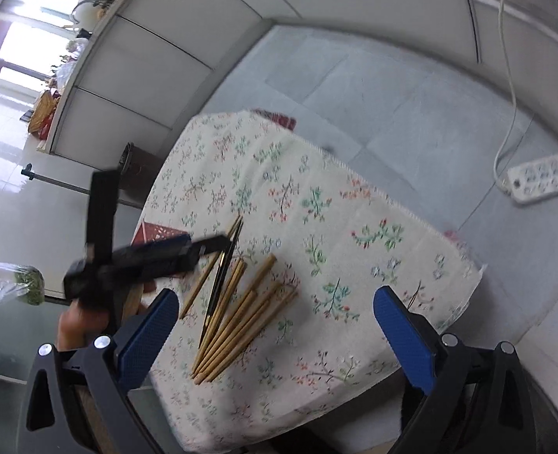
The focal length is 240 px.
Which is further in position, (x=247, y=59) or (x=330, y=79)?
(x=247, y=59)

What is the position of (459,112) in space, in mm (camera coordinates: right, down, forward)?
(420, -262, 388)

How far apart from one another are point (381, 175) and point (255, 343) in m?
0.434

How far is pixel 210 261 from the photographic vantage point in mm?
376

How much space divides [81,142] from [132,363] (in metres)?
1.419

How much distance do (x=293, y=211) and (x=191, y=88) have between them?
1166mm

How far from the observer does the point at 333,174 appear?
27.3 cm

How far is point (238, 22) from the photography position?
89.3 centimetres

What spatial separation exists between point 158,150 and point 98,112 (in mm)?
447

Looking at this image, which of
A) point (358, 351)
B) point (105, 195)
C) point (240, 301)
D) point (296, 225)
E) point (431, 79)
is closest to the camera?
point (105, 195)

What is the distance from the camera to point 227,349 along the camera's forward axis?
314mm

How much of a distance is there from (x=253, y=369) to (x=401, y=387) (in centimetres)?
32.1

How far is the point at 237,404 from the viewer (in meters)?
0.282

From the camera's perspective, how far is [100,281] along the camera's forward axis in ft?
0.504

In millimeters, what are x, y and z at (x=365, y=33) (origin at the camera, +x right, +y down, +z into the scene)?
(292, -641, 563)

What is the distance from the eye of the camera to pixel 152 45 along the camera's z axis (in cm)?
78.5

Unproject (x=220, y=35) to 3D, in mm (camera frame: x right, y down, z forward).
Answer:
(-298, -984, 914)

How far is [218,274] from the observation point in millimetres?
356

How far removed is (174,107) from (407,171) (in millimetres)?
1186

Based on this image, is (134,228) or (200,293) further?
(134,228)

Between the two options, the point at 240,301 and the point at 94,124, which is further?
the point at 94,124

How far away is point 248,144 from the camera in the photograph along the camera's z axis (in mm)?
389

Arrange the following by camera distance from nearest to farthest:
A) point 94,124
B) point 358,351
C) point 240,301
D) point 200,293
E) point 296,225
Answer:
point 358,351
point 296,225
point 240,301
point 200,293
point 94,124
